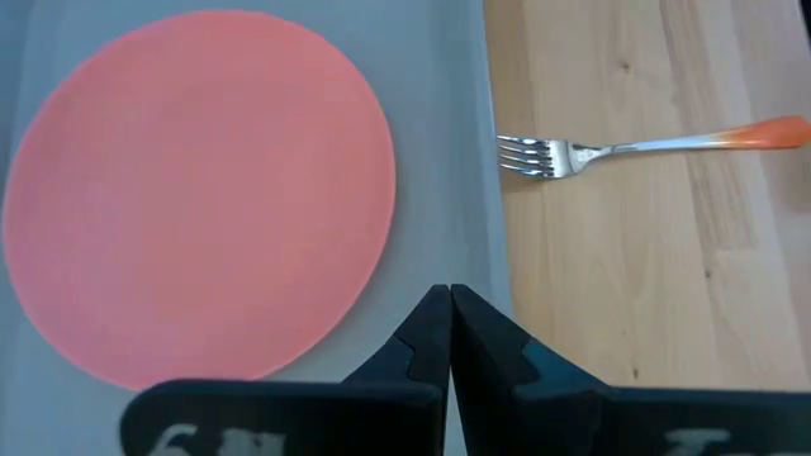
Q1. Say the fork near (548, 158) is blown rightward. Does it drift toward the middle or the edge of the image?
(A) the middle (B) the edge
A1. B

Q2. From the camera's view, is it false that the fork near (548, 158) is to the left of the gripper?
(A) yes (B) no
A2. A

